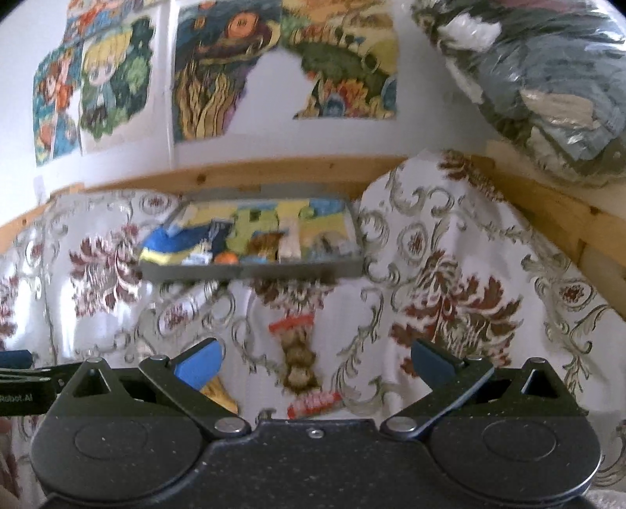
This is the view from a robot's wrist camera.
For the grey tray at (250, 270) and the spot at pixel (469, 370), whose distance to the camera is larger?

grey tray at (250, 270)

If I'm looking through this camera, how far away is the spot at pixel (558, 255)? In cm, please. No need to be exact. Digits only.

34

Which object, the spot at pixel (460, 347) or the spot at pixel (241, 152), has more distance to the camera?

spot at pixel (241, 152)

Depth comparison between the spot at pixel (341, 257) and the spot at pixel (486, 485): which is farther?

spot at pixel (341, 257)

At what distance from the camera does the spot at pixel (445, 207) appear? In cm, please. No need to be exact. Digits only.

38

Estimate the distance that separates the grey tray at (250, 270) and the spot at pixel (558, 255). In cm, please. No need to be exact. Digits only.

48

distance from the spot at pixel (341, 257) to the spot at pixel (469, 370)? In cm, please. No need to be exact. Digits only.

34

